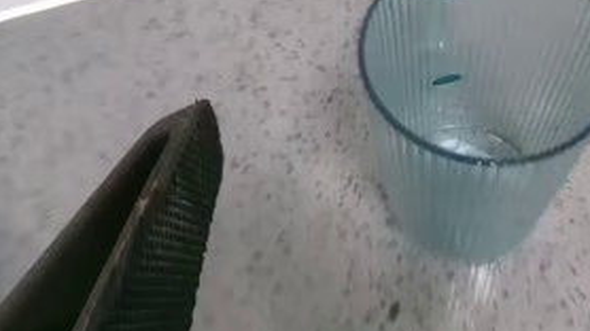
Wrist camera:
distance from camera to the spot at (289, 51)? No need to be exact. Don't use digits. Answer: thirty-five centimetres
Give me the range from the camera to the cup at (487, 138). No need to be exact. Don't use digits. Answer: thirty-one centimetres
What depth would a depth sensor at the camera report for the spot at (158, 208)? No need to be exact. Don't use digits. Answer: ten centimetres
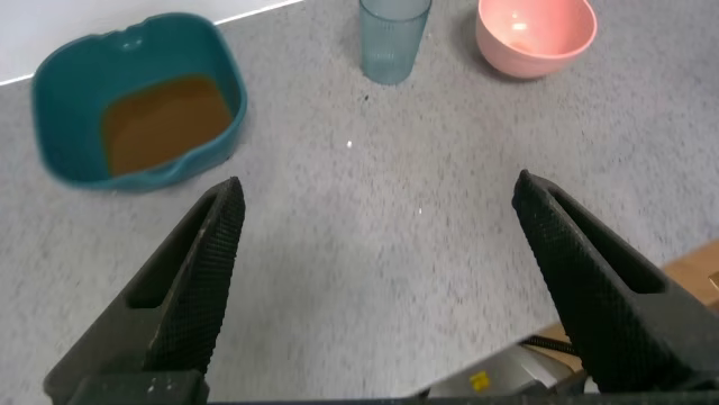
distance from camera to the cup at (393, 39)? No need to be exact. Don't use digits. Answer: forty-two centimetres
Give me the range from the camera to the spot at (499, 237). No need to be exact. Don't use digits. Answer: forty-one centimetres
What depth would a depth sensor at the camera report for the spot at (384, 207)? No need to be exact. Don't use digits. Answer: forty-two centimetres
